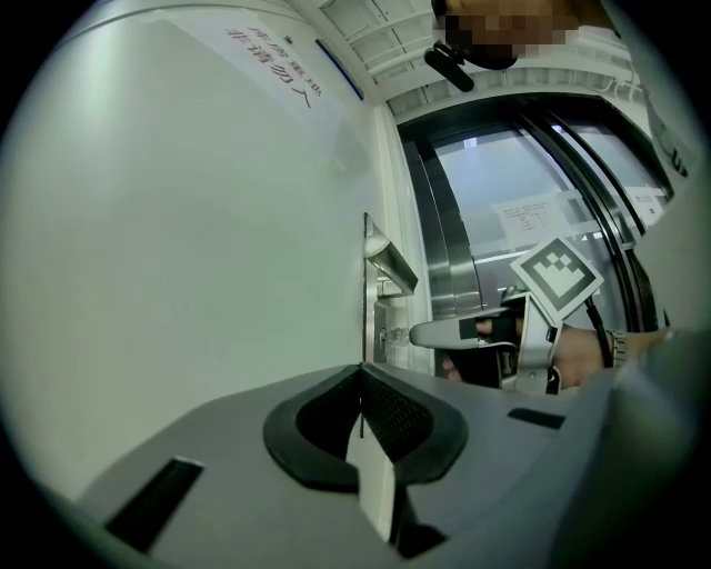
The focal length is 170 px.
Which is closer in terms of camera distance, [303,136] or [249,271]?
[249,271]

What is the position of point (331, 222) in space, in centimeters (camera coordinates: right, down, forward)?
(-2.7, -7.3, 19.1)

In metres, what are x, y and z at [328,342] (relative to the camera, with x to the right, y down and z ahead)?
(-0.025, 0.058, 0.157)

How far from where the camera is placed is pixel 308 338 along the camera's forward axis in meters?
0.139

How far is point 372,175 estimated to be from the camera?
0.335 meters

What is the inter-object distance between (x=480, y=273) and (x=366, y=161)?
57.2 cm

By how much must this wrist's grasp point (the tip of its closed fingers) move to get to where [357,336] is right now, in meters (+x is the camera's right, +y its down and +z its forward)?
(-0.005, 0.010, 0.089)

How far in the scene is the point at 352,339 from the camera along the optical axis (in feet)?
0.626

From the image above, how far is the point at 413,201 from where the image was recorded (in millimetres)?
434

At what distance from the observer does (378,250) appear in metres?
0.129

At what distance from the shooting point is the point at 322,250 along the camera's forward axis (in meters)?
0.172

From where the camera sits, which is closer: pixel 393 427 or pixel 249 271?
pixel 393 427

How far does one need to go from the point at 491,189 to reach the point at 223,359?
102.5 cm

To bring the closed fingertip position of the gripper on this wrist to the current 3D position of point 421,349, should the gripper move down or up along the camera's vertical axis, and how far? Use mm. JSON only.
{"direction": "down", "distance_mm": 70}

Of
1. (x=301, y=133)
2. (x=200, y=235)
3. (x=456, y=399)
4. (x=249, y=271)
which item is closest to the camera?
(x=456, y=399)

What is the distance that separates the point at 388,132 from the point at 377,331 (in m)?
0.684

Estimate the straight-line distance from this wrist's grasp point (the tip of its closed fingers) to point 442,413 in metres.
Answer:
0.066

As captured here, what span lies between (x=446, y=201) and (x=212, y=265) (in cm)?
91.8

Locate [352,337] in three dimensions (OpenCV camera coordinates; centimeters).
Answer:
(-0.2, 6.3, 19.2)

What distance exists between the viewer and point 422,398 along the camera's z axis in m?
0.061

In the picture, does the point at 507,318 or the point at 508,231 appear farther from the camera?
the point at 508,231

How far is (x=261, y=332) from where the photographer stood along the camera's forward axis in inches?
4.13

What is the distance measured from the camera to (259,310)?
10.6 centimetres

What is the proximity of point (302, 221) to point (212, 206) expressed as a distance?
82 millimetres

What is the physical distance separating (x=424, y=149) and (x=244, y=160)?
4.060 ft

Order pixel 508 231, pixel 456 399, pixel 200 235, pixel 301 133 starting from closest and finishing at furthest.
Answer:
pixel 456 399 → pixel 200 235 → pixel 301 133 → pixel 508 231

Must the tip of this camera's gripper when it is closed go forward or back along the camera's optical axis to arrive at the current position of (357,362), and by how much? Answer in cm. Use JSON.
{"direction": "forward", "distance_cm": 8.1}
